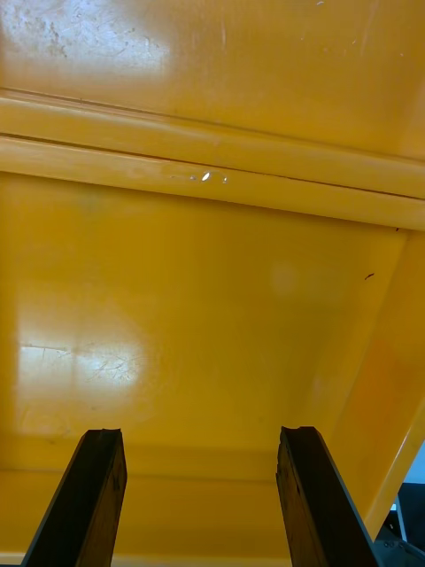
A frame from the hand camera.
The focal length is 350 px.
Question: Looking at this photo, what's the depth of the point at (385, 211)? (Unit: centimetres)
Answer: I'd estimate 17.0 centimeters.

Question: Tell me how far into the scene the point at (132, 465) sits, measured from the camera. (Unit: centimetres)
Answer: About 31.5 centimeters from the camera.

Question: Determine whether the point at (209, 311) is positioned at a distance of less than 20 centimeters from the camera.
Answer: No.

